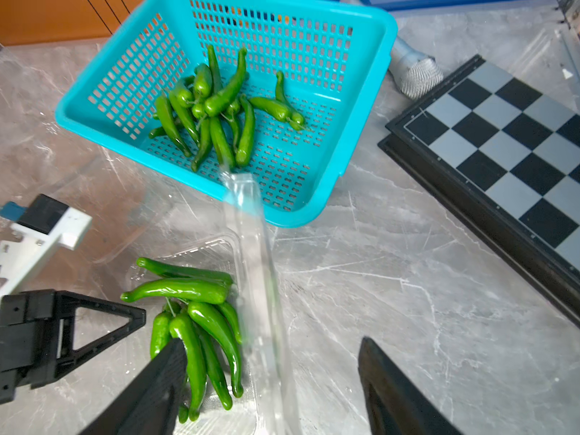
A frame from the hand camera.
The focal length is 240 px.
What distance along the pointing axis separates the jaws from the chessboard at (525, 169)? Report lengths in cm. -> Estimated 18.8 cm.
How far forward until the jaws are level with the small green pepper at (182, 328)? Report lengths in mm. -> About 103 mm along the axis.
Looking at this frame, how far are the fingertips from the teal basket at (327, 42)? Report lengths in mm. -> 344 mm.
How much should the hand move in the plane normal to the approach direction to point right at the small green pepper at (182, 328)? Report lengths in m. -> You'd move 0.088 m left and 0.113 m down.
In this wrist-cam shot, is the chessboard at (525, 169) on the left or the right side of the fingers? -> Confirmed: right.
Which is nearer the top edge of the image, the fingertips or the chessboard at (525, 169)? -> The chessboard at (525, 169) is closer to the top edge than the fingertips.
